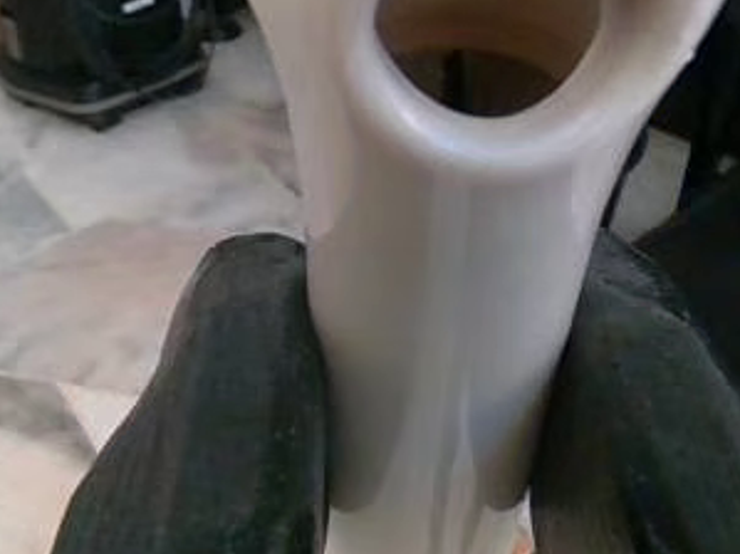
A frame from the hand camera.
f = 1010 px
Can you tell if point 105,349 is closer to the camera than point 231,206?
yes
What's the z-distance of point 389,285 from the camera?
The camera is 2.8 in from point 389,285.
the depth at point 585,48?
Somewhere near 2.7 in.
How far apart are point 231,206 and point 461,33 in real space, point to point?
approx 52.6 in
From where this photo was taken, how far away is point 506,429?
Maybe 3.3 in.
